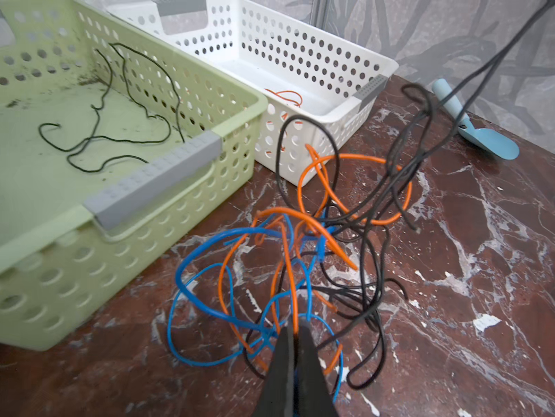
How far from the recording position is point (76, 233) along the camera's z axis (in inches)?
4.76

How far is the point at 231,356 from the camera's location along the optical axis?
0.155m

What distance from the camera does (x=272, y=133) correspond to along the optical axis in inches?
8.88

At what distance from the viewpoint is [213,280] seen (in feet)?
0.605

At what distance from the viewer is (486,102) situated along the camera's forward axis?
46.3 centimetres

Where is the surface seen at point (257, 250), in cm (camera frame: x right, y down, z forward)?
(-1.6, 3.4, 20.3)

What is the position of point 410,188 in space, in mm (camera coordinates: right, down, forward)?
(161, -23, 268)

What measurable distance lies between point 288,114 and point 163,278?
0.516 feet

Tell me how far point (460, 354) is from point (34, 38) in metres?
0.500

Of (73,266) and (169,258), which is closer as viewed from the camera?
(73,266)

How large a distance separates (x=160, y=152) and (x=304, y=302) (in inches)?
8.16

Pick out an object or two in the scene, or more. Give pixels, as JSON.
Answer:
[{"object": "orange cable", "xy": [291, 285]}]

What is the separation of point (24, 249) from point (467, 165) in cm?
43.9

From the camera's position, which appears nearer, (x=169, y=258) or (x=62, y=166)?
(x=169, y=258)

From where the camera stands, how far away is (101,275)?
0.149 m

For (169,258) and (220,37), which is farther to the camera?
(220,37)

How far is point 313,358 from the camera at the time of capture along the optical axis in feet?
0.246

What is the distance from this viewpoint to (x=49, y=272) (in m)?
0.121
